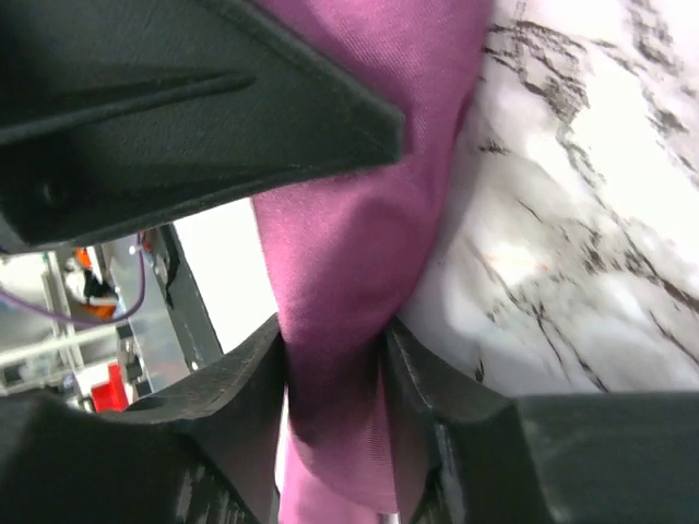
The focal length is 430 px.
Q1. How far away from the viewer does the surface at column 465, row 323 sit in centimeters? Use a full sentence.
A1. The depth of the surface at column 465, row 323 is 12.3 cm.

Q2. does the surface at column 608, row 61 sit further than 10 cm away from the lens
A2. No.

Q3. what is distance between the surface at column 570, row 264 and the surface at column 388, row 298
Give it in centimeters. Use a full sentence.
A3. The vector from the surface at column 570, row 264 to the surface at column 388, row 298 has a length of 4.9 cm.

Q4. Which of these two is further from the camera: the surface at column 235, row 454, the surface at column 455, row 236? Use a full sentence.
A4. Out of the surface at column 235, row 454 and the surface at column 455, row 236, the one further from the camera is the surface at column 455, row 236.

